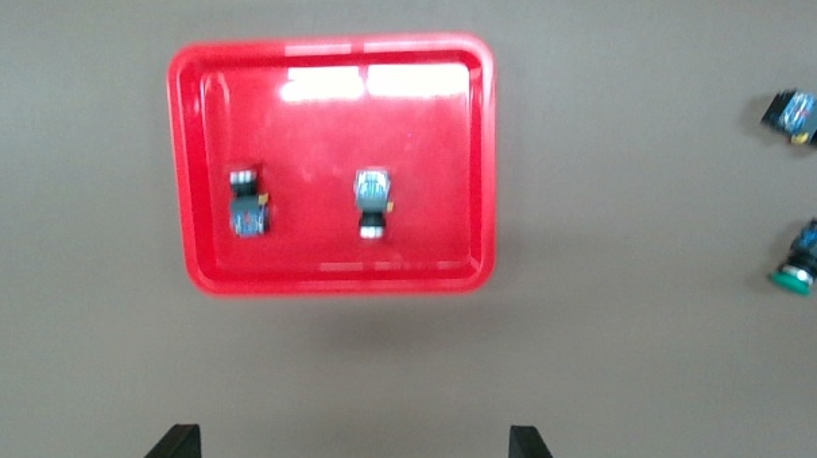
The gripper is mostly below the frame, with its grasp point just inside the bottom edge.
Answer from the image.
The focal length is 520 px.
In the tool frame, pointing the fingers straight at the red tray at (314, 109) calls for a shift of 7 cm left and 17 cm up.
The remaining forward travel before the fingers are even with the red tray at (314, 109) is 41 cm.
